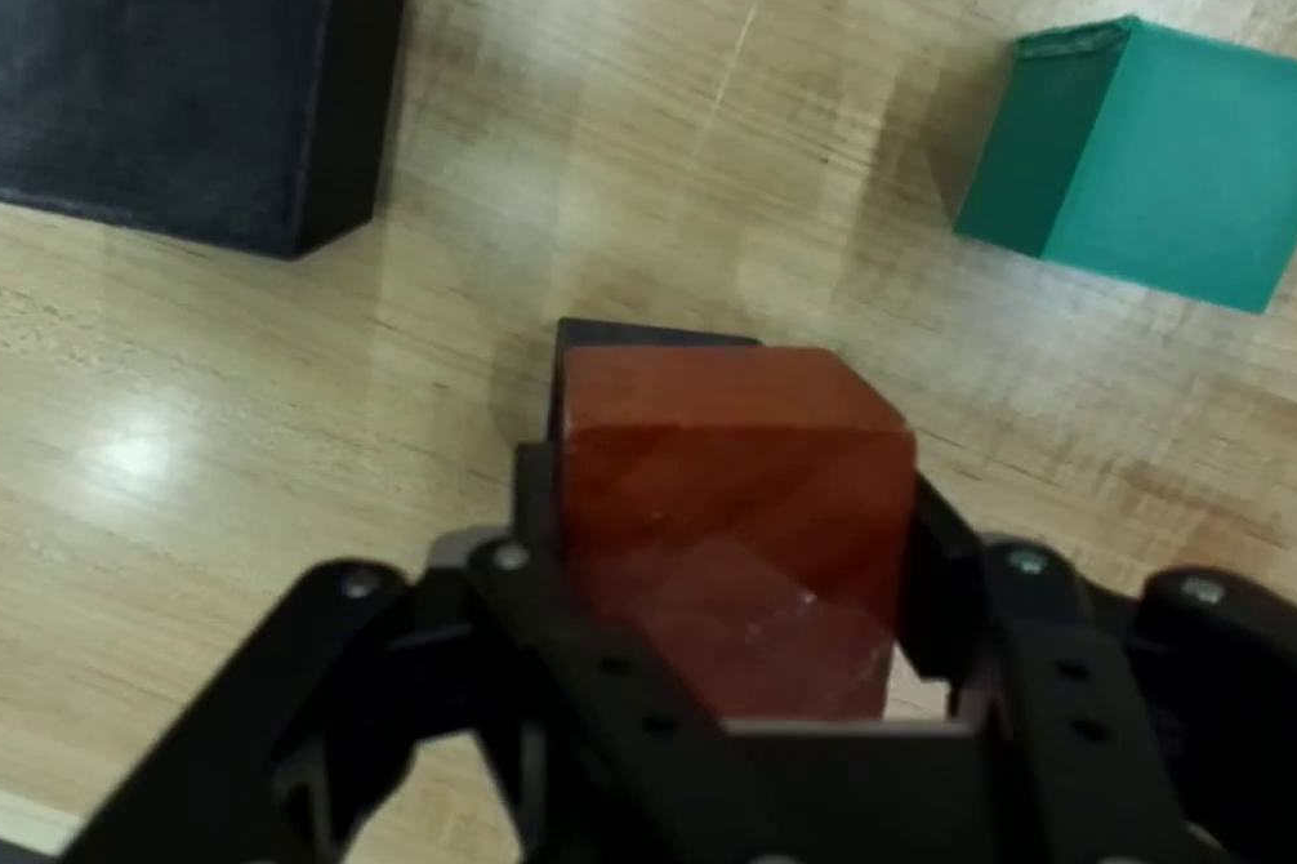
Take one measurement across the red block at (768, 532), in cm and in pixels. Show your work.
Actual span ≈ 4.9 cm
Edge pixels: (564, 529), (904, 535)
Span in the image = sqrt((904 - 564)^2 + (535 - 529)^2) = 340 px
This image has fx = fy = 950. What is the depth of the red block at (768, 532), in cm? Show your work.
Depth = focal length * actual span / span in the image = 950 * 4.9 / 340 = 13.7 cm
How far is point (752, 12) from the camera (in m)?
0.21
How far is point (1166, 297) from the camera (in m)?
0.23
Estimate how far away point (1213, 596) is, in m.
0.11
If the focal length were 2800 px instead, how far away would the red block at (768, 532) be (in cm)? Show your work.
Depth = focal length * actual span / span in the image = 2800 * 4.9 / 340 = 40.4 cm
